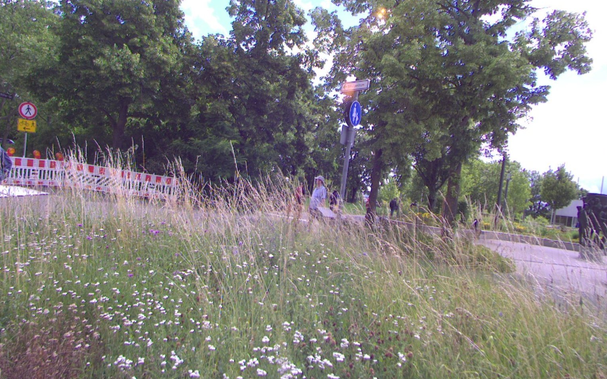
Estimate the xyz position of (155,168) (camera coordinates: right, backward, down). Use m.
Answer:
(-6.47, -16.97, -0.88)

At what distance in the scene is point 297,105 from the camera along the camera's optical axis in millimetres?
18899

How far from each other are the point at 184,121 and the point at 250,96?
12.6ft

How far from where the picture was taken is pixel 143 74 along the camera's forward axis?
15.2 m

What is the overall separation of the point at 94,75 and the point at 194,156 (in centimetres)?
549

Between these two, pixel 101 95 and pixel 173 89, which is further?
pixel 173 89

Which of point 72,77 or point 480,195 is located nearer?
point 72,77

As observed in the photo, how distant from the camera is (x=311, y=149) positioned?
19946 mm

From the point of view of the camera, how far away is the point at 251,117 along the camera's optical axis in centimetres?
1802

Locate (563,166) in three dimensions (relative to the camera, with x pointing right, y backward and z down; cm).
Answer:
(2091, -3232, -183)

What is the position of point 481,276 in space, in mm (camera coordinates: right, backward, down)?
(2044, -4633, 969)

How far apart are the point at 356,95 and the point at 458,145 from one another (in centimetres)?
626

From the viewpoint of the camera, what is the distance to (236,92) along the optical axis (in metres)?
17.7

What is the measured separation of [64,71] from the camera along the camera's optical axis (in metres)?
16.6

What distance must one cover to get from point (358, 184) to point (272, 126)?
31771 millimetres

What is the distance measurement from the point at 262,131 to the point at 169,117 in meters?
4.18

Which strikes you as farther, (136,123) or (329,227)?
(136,123)

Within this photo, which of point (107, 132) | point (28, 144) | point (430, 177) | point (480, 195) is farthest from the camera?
point (480, 195)

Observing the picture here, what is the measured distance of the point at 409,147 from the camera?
43.6 feet

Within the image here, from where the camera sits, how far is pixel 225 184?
16448mm

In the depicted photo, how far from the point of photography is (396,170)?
18.9 m

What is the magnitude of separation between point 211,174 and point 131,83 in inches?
179

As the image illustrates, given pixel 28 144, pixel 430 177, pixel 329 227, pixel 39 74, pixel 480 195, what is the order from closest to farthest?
pixel 329 227 → pixel 39 74 → pixel 28 144 → pixel 430 177 → pixel 480 195
